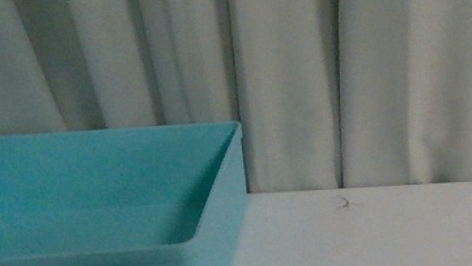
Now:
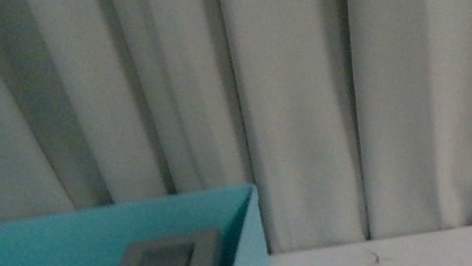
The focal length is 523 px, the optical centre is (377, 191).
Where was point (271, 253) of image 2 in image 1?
[249, 189]
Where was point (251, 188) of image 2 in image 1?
[236, 124]
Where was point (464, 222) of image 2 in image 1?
[431, 178]
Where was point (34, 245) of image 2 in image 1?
[27, 160]
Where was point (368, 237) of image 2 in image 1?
[340, 185]
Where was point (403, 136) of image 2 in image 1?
[380, 91]
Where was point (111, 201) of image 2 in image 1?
[104, 127]
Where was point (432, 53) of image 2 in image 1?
[412, 14]
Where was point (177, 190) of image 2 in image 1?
[167, 122]
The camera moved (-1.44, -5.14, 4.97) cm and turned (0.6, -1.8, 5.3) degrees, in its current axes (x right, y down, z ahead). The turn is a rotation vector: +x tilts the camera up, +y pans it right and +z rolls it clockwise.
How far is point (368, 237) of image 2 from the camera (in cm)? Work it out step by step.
In image 1: (340, 185)
Lens distortion: small
Without the rotation = (340, 185) rotated by (-0.6, 1.8, -5.3) degrees = (356, 193)
Shift in y = 193 − 237 = -44 px
Pixels from centre = 193 − 191 = 2 px
Depth = (focal length × move down − pixels from centre × move ahead) / shift = (523 × (-5.14) − 2 × 4.97) / (-44) = (-2688.22 − 9.94) / (-44) = -2698.16 / (-44) = 61.3 cm
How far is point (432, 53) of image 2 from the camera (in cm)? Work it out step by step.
In image 1: (412, 14)
Lens distortion: small
Without the rotation = (412, 14) rotated by (-0.6, 1.8, -5.3) degrees = (412, 16)
Shift in y = 16 − 53 = -37 px
Pixels from centre = 16 − 191 = -175 px
Depth = (focal length × move down − pixels from centre × move ahead) / shift = (523 × (-5.14) − (-175) × 4.97) / (-37) = (-2688.22 − (-869.75)) / (-37) = -1818.47 / (-37) = 49.1 cm
